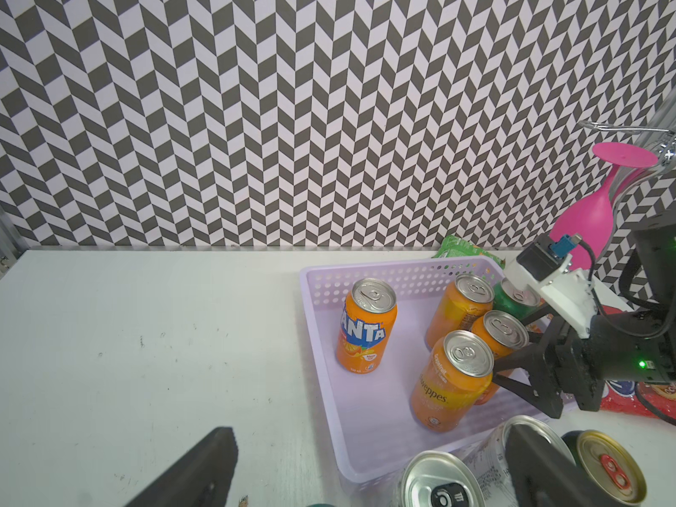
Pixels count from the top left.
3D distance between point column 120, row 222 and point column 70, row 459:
34 centimetres
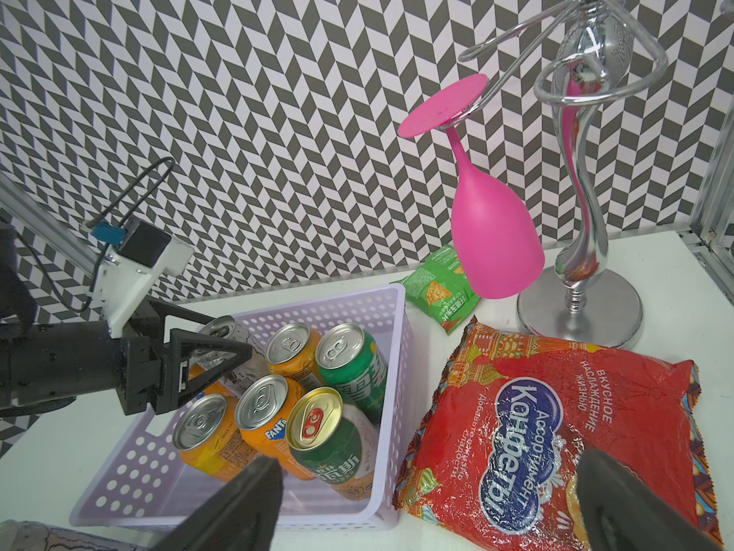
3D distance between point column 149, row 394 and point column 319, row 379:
15 centimetres
